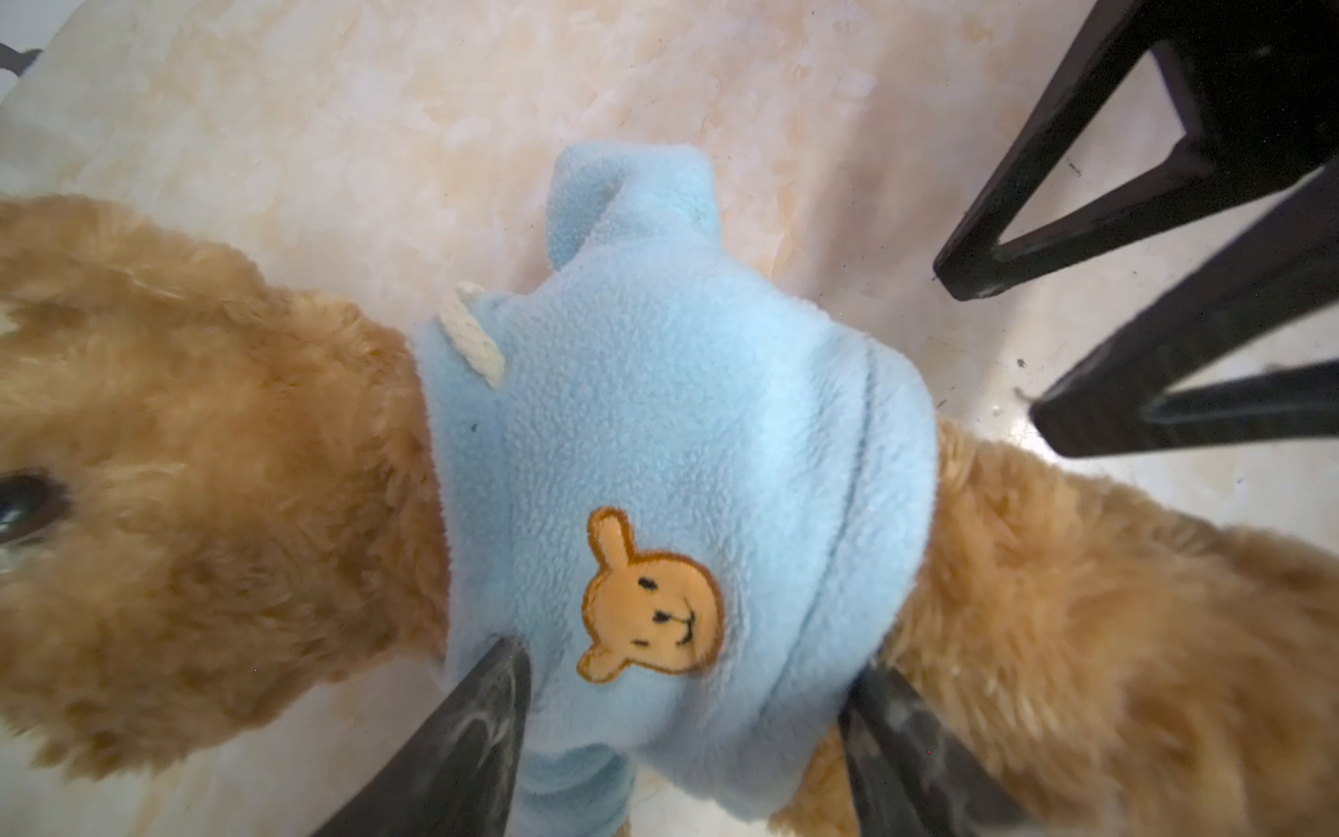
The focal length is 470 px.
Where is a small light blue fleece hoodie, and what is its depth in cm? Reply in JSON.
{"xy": [685, 472], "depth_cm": 8.3}
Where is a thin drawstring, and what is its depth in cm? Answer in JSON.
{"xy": [471, 341], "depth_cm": 9.3}
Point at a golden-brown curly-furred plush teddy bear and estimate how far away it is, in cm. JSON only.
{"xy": [225, 559], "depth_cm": 9.7}
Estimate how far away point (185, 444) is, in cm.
9.6
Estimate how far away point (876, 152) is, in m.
0.202
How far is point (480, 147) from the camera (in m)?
0.233
